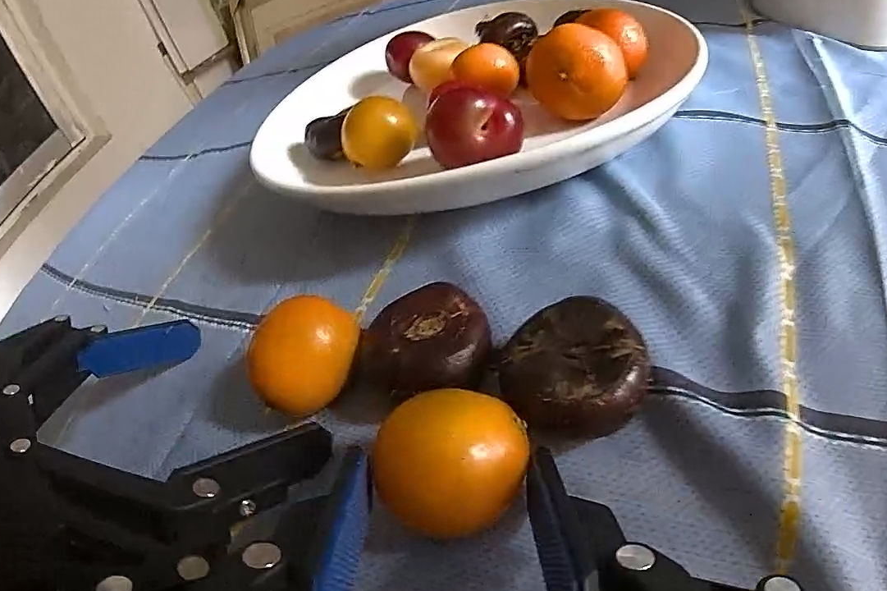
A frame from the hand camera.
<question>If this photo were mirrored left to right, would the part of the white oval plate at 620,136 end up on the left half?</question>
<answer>Yes.</answer>
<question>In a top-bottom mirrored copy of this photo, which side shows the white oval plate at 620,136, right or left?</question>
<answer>Right.</answer>
